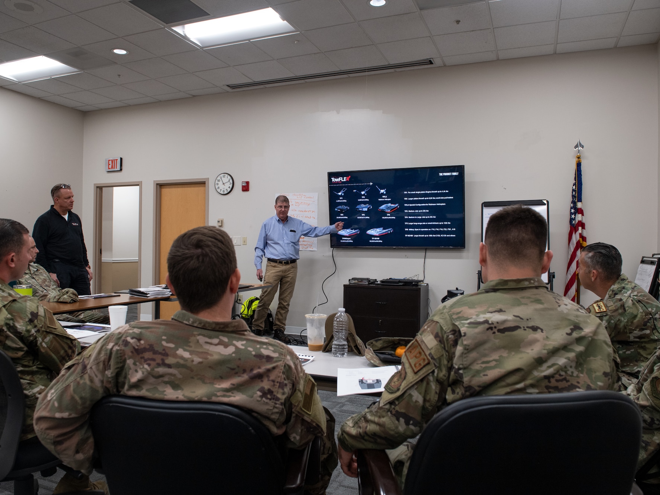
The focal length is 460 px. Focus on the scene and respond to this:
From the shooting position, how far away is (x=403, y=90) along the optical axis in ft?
16.9

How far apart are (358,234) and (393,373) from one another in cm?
363

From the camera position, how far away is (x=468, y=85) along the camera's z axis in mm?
4906

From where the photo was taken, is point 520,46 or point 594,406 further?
point 520,46

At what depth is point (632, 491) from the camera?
1015 mm

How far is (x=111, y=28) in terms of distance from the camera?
4.15m

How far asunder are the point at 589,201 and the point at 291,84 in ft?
11.6

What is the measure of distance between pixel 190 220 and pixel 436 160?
10.8 feet

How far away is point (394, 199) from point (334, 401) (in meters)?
2.49

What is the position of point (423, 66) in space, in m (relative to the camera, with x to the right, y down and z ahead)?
(1.01, -1.94, 4.97)

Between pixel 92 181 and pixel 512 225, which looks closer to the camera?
pixel 512 225

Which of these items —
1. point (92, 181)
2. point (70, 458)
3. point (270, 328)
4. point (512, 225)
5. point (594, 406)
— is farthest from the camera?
point (92, 181)

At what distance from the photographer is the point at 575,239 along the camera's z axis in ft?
14.4

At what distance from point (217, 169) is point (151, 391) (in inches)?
210

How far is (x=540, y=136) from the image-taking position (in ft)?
15.2

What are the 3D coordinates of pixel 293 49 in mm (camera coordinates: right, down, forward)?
(-357, -1963, 4563)

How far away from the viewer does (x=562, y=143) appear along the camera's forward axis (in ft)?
15.0

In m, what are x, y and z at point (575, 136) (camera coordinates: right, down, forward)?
(2.40, -1.08, 4.54)

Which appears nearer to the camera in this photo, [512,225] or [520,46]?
[512,225]

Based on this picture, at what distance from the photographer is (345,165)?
536cm

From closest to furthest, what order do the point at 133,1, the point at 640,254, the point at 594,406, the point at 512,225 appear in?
the point at 594,406 → the point at 512,225 → the point at 133,1 → the point at 640,254

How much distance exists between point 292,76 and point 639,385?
15.7ft

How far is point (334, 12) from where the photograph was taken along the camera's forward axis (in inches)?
151
